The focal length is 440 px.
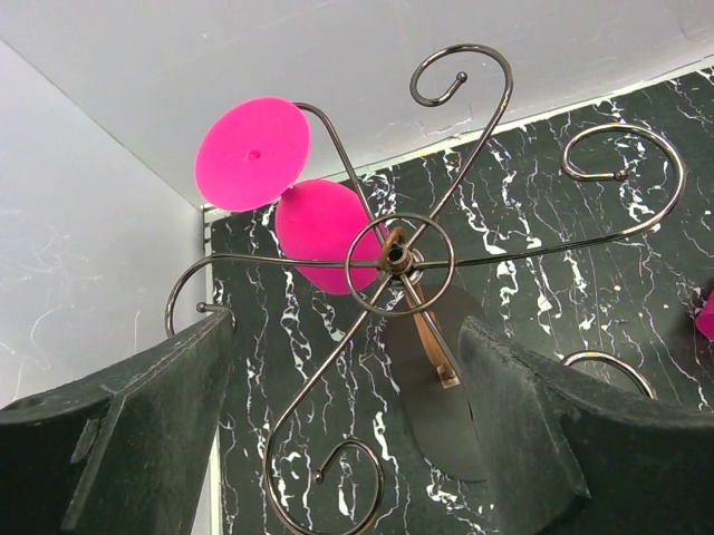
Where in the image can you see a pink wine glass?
(321, 234)

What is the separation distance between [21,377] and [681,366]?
61.6cm

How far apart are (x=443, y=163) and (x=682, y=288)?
319 mm

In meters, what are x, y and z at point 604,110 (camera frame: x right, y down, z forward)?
(0.340, -0.212, 0.576)

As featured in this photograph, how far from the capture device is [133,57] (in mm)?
466

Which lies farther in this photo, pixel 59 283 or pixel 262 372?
pixel 262 372

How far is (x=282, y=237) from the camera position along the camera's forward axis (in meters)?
0.328

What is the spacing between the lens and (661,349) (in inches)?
17.75

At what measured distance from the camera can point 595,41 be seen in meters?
0.535

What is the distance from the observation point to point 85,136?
50.3 cm

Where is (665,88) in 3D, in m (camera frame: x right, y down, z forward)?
(0.413, -0.237, 0.563)

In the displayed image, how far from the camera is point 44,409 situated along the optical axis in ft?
0.228

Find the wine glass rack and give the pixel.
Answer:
[398, 260]

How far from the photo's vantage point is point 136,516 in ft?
0.277

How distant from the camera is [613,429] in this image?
0.201 ft

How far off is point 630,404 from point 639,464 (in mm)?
22

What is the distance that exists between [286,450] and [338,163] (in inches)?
15.82

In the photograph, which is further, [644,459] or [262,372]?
[262,372]

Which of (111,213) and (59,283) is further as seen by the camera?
(111,213)
